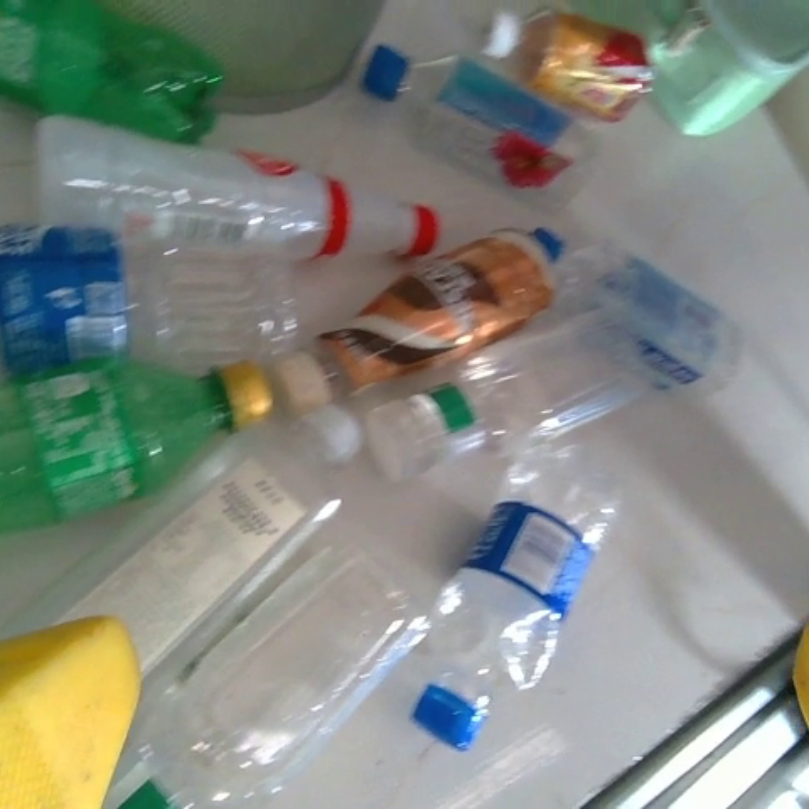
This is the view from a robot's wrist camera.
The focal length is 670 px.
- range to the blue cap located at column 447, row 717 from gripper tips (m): 0.22
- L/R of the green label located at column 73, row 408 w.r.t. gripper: left
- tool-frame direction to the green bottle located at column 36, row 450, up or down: down
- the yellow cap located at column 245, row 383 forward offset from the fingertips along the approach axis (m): 0.20
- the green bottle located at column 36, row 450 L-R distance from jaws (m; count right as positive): -0.15
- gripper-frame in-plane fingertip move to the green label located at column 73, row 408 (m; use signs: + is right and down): [-0.14, 0.04]
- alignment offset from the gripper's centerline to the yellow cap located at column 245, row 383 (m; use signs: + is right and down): [-0.10, 0.05]
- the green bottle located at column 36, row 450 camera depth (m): 0.24
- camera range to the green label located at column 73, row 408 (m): 0.25
